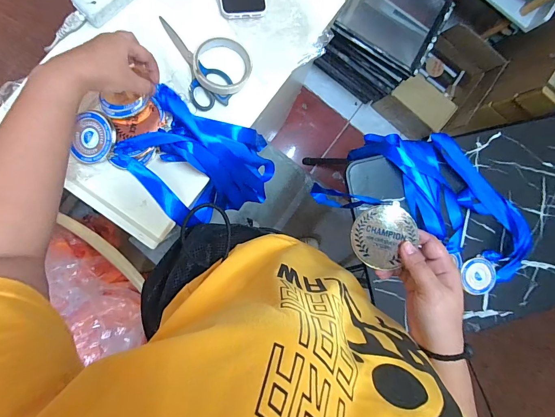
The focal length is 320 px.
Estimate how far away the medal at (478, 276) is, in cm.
66.0
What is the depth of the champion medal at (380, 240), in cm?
38.0
